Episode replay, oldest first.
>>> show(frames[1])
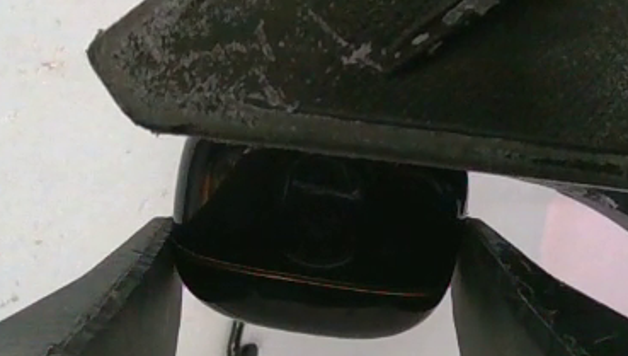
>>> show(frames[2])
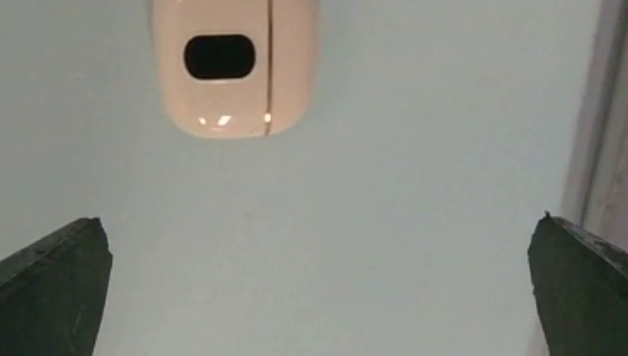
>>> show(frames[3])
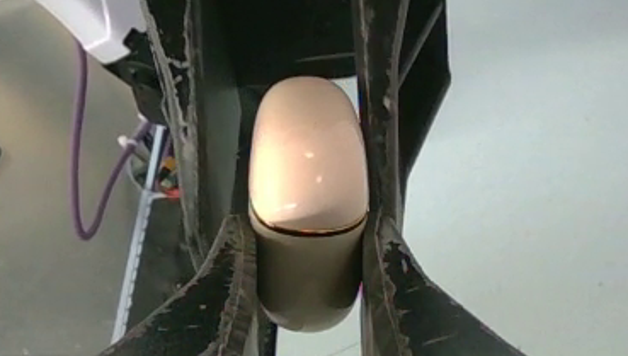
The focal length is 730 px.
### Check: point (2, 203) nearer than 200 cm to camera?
Yes.

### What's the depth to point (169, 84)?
Around 16.5 cm.

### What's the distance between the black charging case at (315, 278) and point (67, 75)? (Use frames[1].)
Around 20.7 cm.

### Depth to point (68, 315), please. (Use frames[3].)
Around 57.4 cm.

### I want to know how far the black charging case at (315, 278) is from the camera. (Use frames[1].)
Around 13.1 cm.

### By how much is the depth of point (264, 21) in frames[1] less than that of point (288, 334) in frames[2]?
17.9 cm.

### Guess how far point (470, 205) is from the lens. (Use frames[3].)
Around 48.4 cm.

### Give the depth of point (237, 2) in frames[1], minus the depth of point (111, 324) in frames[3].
-46.5 cm.

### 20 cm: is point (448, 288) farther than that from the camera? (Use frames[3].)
Yes.

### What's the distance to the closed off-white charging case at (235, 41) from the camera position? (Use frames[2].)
Around 19.2 cm.

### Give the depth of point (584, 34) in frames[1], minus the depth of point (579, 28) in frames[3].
-43.3 cm.

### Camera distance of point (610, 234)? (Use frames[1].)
Around 67.5 cm.

